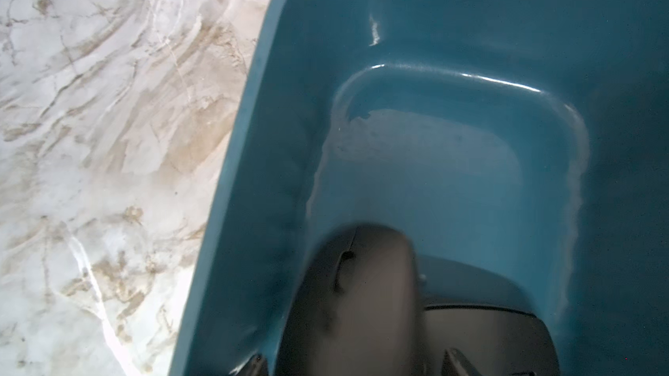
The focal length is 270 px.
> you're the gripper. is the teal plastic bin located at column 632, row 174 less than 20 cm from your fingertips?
yes
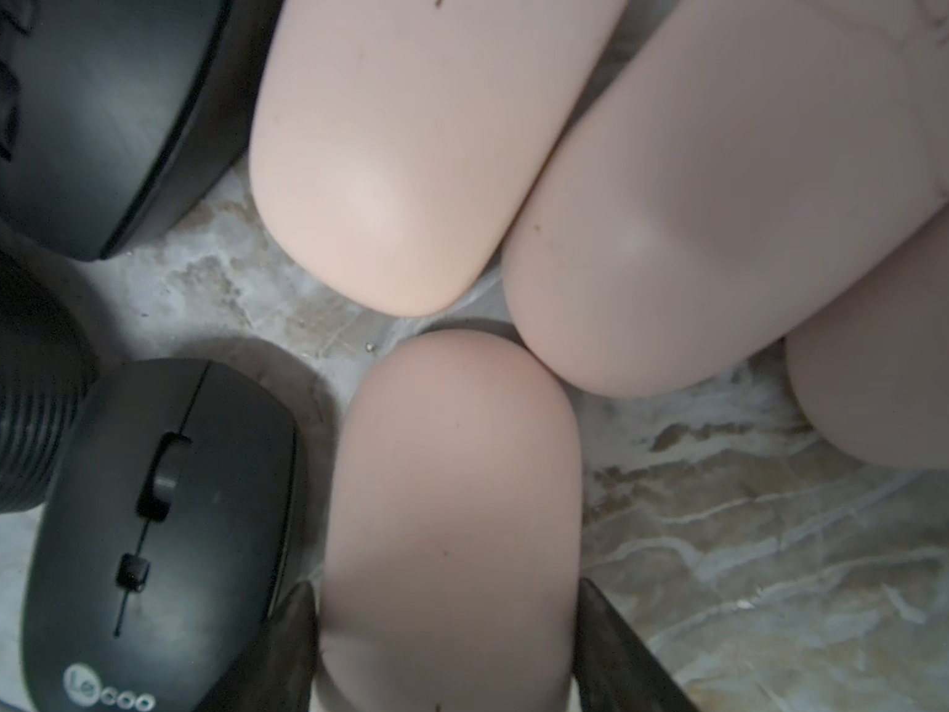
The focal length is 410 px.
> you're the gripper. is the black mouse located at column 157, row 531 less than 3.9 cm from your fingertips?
no
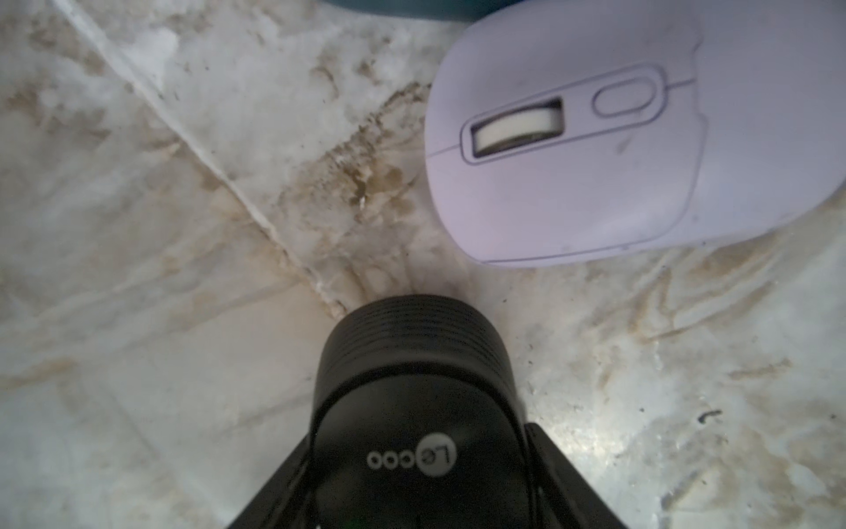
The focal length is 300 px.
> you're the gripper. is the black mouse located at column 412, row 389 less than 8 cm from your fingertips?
yes
